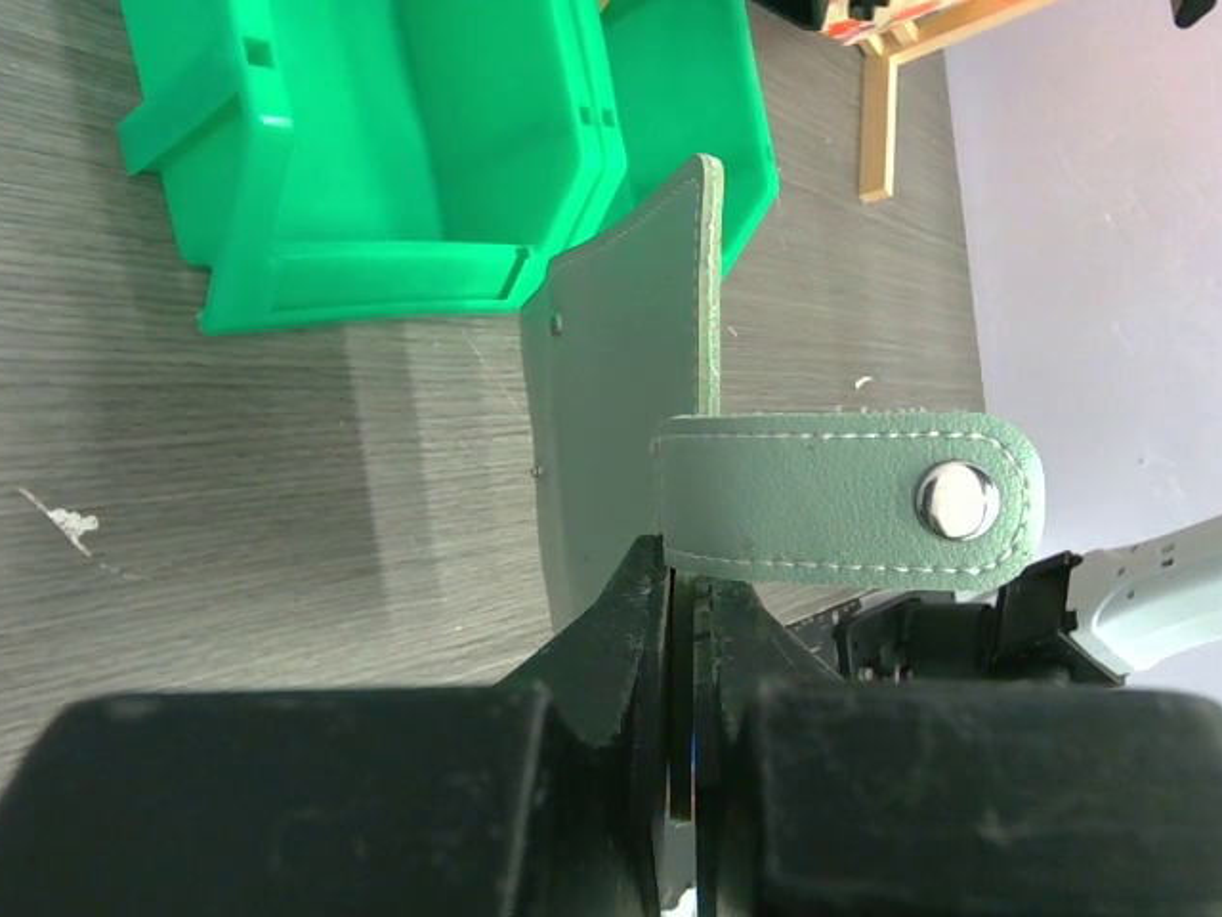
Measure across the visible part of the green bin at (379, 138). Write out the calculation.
Physical span ≈ 14.8 cm
Edges: (128, 166), (625, 166)
Span in the image = 625 − 128 = 497 px
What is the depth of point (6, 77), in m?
0.216
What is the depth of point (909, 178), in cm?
72.9
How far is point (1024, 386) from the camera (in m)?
0.832
